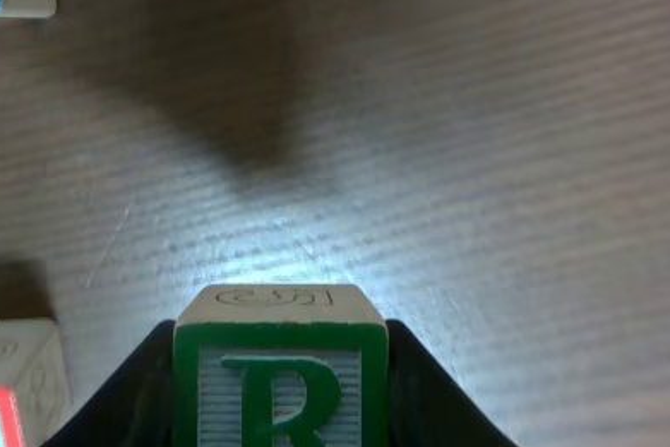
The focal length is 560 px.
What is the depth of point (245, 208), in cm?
14.8
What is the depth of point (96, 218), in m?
0.15
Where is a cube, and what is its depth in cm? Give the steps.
Location: (278, 345)
Edges: (175, 375), (386, 375)
Size in pixels = 386 - 175 = 211 px
Real size ≈ 2.8 cm
Depth = focal length × real size / size in pixels = 560 × 2.8 / 211 = 7.4 cm
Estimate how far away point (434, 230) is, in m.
0.15
